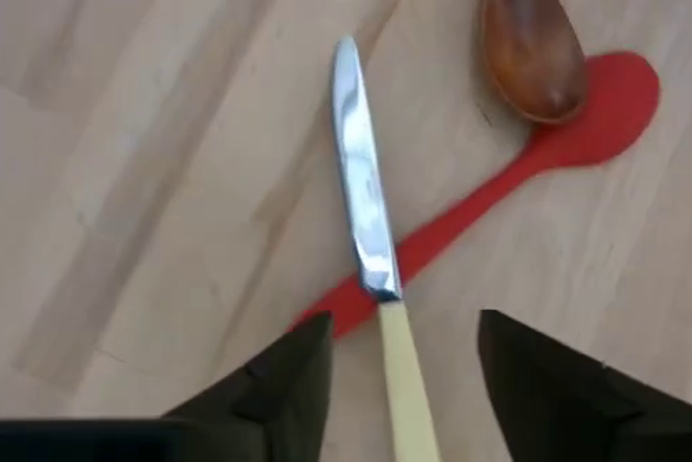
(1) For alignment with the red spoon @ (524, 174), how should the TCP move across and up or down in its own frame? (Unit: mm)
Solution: It's 58 millimetres to the right and 21 millimetres up in the gripper's frame.
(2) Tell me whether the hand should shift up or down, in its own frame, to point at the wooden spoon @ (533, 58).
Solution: Move the gripper up.
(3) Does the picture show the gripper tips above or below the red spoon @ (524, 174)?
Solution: The gripper tips appear below the red spoon @ (524, 174) in the picture.
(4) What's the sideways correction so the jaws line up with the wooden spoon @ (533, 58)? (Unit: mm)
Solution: About 59 millimetres to the right.
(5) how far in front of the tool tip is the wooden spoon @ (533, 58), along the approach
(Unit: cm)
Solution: It's 10.1 centimetres.
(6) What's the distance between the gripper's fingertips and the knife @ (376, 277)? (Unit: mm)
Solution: 67 millimetres away.
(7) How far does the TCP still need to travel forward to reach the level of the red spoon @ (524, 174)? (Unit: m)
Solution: Around 0.091 metres to go.
